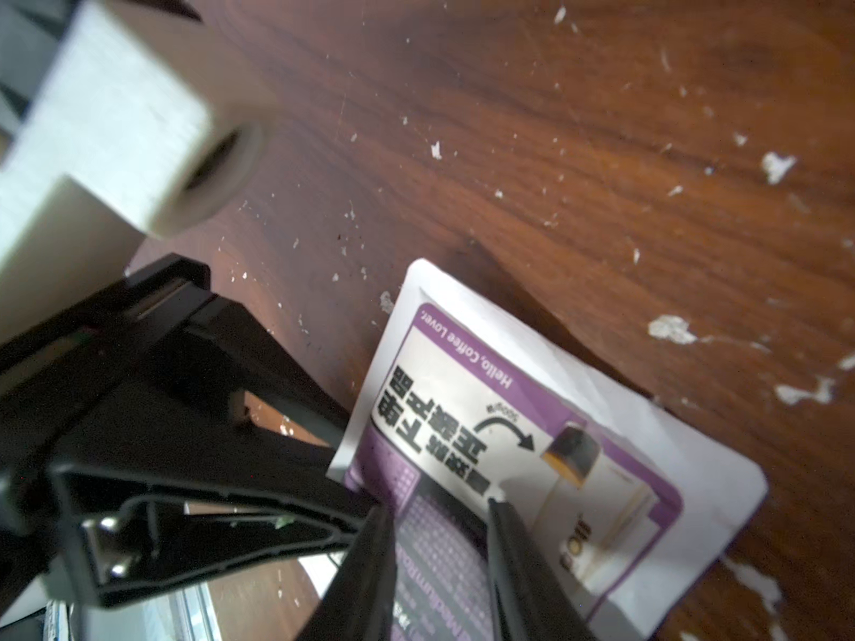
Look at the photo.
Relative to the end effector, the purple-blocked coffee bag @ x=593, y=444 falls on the right.
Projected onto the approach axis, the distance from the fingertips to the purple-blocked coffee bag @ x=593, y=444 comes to 8 mm.
